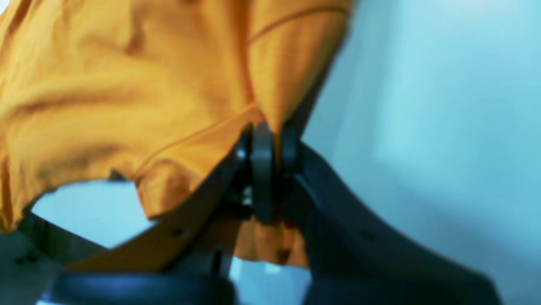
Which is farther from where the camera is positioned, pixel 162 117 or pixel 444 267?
pixel 162 117

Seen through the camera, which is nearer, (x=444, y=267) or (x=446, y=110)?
(x=444, y=267)

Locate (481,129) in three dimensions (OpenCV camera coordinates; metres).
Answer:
(0.083, -0.009, 0.091)

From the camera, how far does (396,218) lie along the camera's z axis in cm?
10.9

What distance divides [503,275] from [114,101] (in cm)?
24.4

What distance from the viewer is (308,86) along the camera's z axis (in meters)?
0.113

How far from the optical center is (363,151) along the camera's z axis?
0.111 meters

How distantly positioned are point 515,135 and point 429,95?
33 millimetres

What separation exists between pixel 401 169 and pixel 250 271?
11.0 cm

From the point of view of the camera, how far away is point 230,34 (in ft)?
0.425

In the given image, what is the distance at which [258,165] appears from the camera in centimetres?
8.8

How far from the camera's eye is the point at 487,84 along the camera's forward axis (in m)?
0.088

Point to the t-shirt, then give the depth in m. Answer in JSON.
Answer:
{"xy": [127, 85], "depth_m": 0.166}

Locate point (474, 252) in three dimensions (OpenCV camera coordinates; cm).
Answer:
(8.7, 4.2, 9.7)

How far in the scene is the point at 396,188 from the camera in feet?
0.350

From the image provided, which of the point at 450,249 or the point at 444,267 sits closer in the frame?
the point at 444,267

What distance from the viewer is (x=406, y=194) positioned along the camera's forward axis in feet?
0.345

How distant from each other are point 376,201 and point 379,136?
32 millimetres
